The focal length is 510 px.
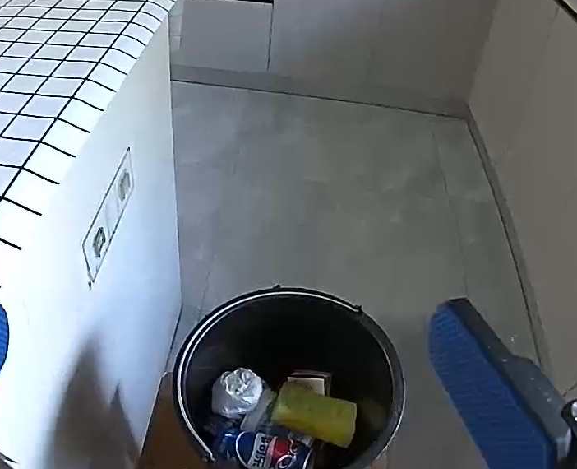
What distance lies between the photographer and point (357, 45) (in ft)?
6.087

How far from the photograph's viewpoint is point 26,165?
0.388 metres

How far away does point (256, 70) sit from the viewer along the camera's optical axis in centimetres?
196.4

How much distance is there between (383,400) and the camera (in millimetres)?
533

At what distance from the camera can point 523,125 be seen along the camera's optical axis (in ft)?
4.881

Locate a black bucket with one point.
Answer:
[376,420]

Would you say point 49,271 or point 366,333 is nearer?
point 49,271

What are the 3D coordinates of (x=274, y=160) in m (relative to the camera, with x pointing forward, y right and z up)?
(1.745, -0.046, 0.256)

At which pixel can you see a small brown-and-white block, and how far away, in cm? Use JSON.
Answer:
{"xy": [310, 384], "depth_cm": 61.9}

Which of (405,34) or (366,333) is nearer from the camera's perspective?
(366,333)

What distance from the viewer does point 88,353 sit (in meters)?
0.597

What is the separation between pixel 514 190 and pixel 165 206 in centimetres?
115.9

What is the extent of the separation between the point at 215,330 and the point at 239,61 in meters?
1.613

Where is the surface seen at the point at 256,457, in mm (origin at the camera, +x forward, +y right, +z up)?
(526, -28, -251)

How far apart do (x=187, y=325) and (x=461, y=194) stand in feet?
3.491

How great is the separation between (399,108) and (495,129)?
18.71 inches

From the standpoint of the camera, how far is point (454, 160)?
1.868 metres

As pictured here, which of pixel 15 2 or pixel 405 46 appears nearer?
pixel 15 2

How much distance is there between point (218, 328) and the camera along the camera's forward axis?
0.544m

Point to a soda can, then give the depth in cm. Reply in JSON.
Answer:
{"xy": [272, 453], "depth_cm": 52.6}
